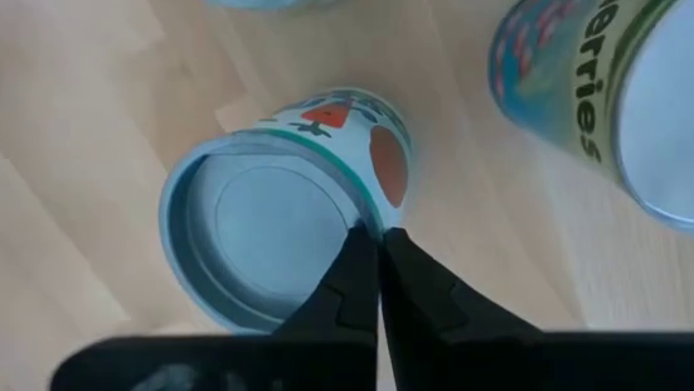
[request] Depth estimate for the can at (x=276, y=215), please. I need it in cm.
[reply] 12 cm.
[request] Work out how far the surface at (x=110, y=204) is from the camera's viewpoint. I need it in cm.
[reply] 26 cm.
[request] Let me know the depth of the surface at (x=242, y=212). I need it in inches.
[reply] 5 in.
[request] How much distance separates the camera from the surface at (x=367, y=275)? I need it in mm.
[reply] 77 mm.
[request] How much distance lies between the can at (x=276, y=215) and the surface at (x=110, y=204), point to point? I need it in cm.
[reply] 20 cm.
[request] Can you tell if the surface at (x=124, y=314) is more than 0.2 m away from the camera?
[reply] Yes.
